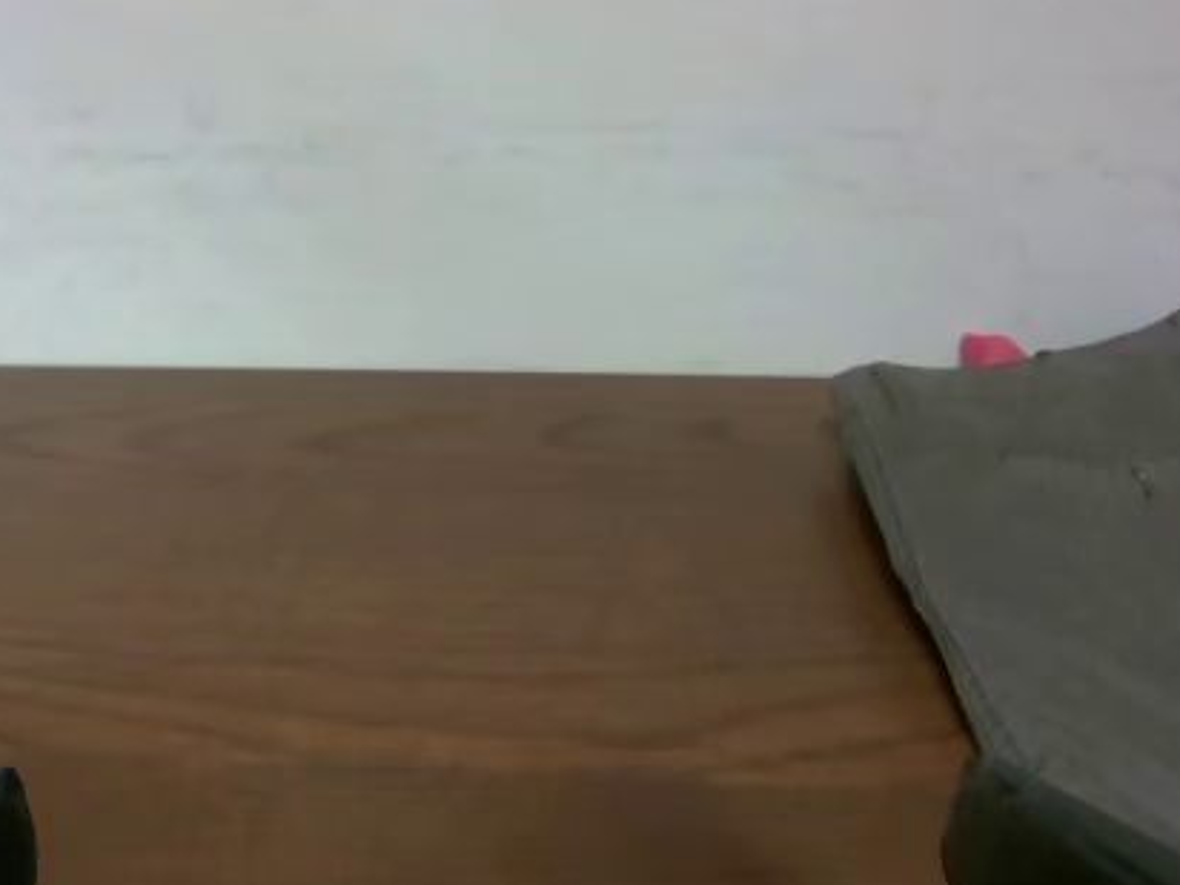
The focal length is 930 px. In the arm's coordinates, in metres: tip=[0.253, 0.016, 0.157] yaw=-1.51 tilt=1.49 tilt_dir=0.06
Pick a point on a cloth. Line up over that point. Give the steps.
Cloth: pixel (1164, 577)
Where the gripper would land: below the image
Offset right in the image ≈ 0.280 m
Offset up in the image ≈ 0.255 m
Image right, in the arm's axes = (cos(yaw), sin(yaw)) = (cos(-1.51), sin(-1.51)) = (0.061, -0.998)
Image up, in the arm's axes = (-sin(yaw), cos(yaw)) = (0.998, 0.061)
Move = offset right × image right + offset up × image up = 0.280 × (0.061, -0.998) + 0.255 × (0.998, 0.061) = (0.272, -0.264) m
Goal = tip + move = (0.253, 0.016) + (0.272, -0.264) = (0.525, -0.248) m
Distance to move = √(0.272² + (-0.264)²) = 0.379 m
Lined up already (within 0.02 m)? 0.379 ≥ 0.02, so no
